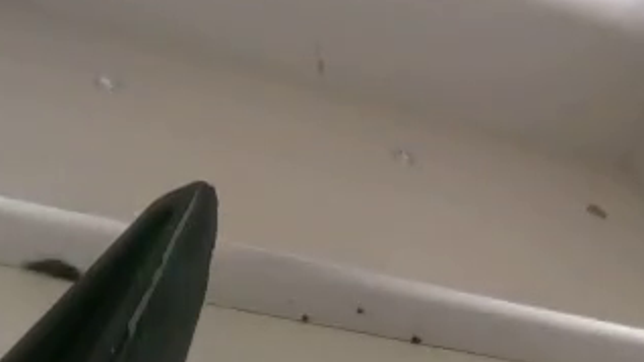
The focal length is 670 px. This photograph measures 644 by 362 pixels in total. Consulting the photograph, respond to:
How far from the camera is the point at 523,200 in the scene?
8.78 inches

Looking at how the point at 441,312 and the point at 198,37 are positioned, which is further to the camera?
the point at 198,37

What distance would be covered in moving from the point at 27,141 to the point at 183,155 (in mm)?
38

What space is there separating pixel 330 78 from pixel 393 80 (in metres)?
0.026

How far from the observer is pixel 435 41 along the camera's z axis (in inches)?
10.96

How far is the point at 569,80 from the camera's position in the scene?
0.277 metres

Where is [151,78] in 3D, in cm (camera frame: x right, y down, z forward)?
(-5.8, -3.5, 24.5)

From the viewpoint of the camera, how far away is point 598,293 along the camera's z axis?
0.173 metres

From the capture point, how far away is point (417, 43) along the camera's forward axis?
0.279 m

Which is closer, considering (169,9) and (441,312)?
(441,312)

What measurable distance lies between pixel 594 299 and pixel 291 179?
0.303 feet

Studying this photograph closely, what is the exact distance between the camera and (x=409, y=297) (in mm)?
161

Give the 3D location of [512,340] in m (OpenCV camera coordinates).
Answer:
(0.049, 0.041, 0.162)

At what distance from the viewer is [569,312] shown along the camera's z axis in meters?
0.162

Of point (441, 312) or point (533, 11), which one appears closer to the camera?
point (441, 312)

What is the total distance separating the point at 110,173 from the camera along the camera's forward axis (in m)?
0.178

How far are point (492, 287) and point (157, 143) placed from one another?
0.103 meters

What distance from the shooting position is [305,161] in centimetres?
21.1

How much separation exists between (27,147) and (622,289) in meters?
0.164

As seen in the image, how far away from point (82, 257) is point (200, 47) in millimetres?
137

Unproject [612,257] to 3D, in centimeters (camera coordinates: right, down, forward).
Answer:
(9.1, 2.4, 19.7)
